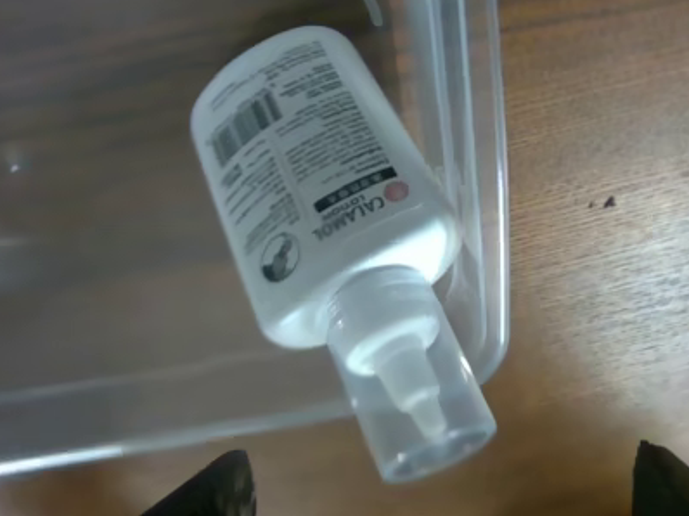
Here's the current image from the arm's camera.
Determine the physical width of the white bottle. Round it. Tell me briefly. Best guess: 6cm.
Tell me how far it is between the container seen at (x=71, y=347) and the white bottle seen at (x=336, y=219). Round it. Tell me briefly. Just about 17cm.
